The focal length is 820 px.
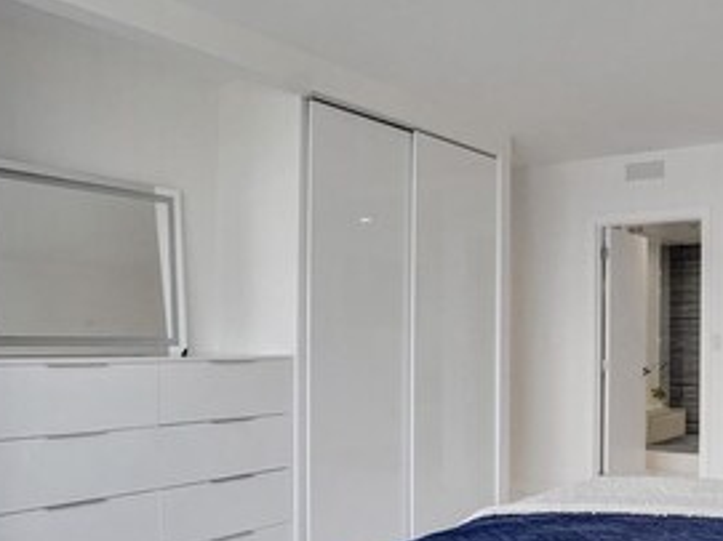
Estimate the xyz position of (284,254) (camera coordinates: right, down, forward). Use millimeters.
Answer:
(-365, -69, 4104)

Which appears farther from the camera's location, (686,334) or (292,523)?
(686,334)

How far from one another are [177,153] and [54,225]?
823 mm

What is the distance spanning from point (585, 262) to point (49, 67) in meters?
3.92

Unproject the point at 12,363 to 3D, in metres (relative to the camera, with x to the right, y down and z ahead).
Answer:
(-1.26, 0.35, 3.10)

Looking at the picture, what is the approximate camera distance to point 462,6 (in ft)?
11.3

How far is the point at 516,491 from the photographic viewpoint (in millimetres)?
6284

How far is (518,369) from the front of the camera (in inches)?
255

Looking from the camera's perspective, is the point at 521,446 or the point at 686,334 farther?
the point at 686,334

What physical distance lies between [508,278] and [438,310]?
82 centimetres

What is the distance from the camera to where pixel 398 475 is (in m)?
4.55

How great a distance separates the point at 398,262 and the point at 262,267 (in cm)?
81

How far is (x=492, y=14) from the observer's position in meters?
3.52

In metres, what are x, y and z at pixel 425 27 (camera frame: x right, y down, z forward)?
(0.30, -1.06, 3.70)

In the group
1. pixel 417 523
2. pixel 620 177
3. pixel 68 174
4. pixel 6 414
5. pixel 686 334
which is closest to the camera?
pixel 6 414

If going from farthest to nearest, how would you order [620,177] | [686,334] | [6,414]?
[686,334], [620,177], [6,414]

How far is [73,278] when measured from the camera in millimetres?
3820

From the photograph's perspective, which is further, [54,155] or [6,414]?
[54,155]

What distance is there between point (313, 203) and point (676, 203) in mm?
2944

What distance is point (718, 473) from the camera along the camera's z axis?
533cm

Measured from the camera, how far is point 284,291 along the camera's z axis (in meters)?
4.09

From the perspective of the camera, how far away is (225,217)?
4.46 m

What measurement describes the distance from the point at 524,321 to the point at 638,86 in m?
2.54
